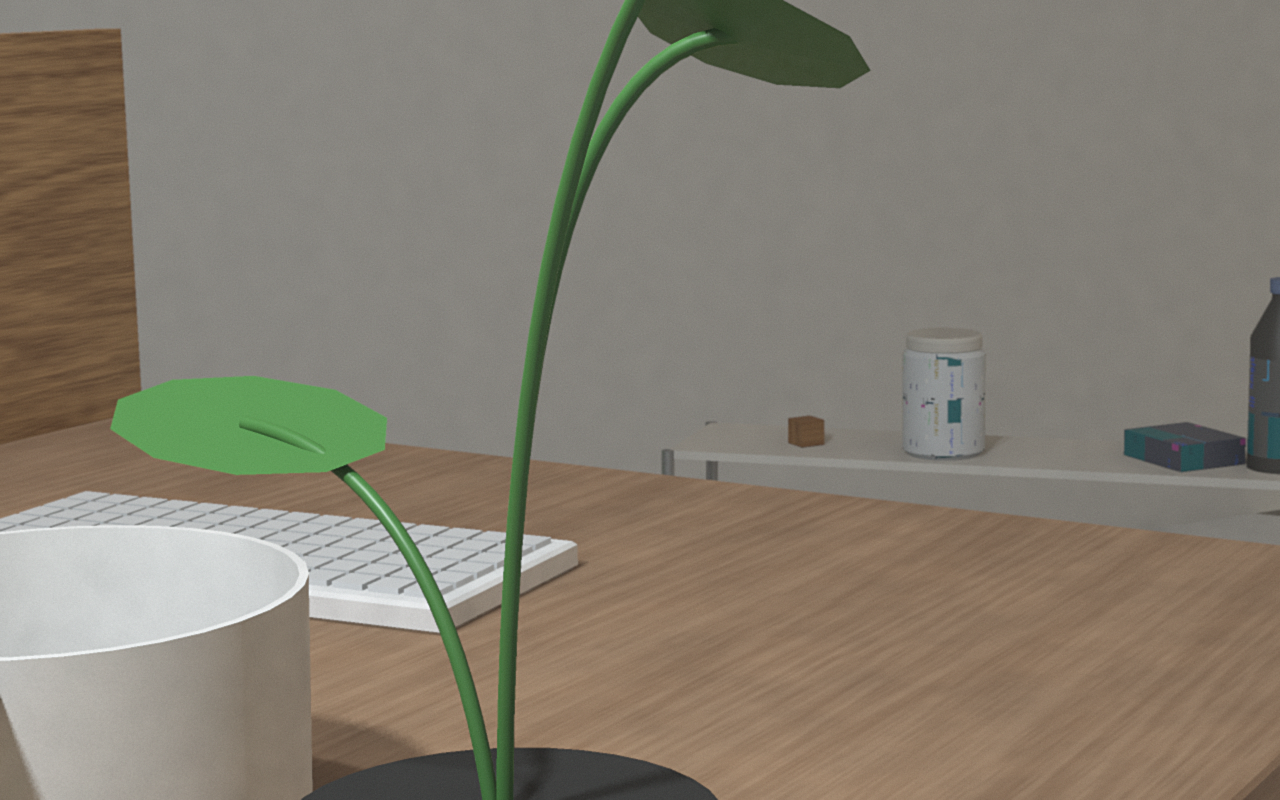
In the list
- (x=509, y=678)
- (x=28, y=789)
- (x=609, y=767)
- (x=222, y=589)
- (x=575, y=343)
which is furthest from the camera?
(x=575, y=343)

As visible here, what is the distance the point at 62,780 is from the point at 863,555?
555 millimetres

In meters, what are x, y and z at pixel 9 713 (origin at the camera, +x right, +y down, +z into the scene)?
(-0.185, 0.092, 0.703)

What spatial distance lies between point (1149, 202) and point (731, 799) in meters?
4.170

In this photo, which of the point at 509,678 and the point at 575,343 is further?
the point at 575,343

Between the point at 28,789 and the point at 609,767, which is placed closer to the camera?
the point at 609,767

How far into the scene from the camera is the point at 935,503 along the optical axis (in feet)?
15.551

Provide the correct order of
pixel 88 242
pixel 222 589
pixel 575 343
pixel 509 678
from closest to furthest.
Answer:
pixel 509 678 → pixel 222 589 → pixel 88 242 → pixel 575 343

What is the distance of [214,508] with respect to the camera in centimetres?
123.9

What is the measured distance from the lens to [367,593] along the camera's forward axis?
107.9cm

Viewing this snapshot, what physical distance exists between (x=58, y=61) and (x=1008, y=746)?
87.1cm

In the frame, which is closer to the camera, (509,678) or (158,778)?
(509,678)

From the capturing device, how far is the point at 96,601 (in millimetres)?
867

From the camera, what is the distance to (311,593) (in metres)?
1.085

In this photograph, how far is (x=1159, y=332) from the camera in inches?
193.80

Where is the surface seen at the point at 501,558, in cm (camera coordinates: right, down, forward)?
(-6.5, 7.4, 112.5)

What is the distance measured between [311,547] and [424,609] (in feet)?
0.378

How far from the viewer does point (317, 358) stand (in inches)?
162.13

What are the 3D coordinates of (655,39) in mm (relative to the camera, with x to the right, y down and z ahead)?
(28, -649, 4309)

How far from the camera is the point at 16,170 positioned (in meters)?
1.495

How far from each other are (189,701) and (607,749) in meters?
0.221

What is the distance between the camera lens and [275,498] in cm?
133.7
